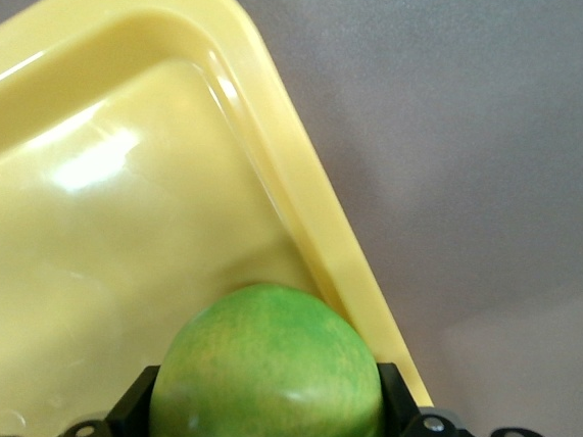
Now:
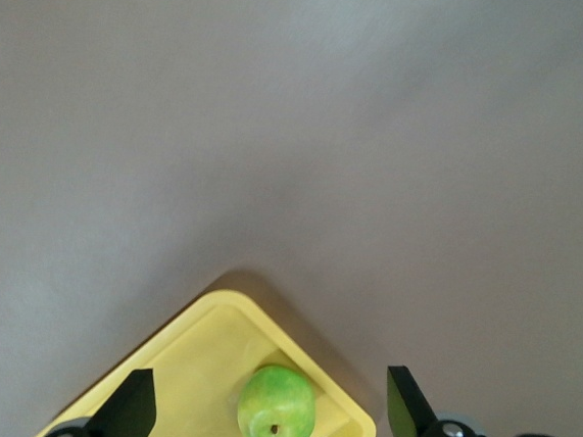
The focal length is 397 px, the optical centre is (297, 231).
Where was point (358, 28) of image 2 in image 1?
out of view
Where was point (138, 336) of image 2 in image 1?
out of view
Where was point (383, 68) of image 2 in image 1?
out of view
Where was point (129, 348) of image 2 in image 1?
out of view
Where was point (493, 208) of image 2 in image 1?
out of view
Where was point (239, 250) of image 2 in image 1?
out of view
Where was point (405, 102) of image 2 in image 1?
out of view
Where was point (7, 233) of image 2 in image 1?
out of view
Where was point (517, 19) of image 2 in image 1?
out of view
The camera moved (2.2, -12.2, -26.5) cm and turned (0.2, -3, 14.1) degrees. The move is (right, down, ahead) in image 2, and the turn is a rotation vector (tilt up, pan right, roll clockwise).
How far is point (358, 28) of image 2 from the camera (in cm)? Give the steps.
Same point in image 1: out of view, so can't triangulate
Depth by eye ≈ 34.1 cm
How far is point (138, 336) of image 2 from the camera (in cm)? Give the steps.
Same point in image 1: out of view, so can't triangulate
Depth by eye ≈ 42.4 cm
